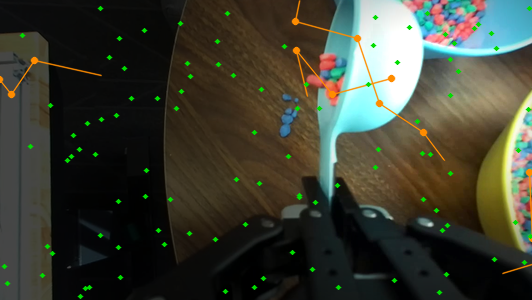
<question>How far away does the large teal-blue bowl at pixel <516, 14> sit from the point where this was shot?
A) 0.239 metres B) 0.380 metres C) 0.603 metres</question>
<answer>A) 0.239 metres</answer>
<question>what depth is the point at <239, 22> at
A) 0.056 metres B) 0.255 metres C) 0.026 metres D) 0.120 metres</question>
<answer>B) 0.255 metres</answer>
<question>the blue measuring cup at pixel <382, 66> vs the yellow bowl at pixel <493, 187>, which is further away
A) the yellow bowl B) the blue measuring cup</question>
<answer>A) the yellow bowl</answer>
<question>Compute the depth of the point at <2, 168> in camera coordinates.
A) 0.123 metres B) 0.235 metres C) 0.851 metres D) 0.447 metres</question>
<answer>D) 0.447 metres</answer>
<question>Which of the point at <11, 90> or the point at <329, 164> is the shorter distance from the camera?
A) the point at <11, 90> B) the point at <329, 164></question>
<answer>B) the point at <329, 164></answer>
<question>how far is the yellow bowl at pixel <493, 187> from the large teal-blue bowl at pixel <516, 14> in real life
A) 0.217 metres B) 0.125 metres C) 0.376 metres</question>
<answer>B) 0.125 metres</answer>
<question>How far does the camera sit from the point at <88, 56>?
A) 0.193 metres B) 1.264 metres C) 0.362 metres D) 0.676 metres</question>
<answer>B) 1.264 metres</answer>
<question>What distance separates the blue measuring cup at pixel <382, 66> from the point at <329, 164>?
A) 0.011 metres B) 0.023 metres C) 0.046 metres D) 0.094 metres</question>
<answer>C) 0.046 metres</answer>
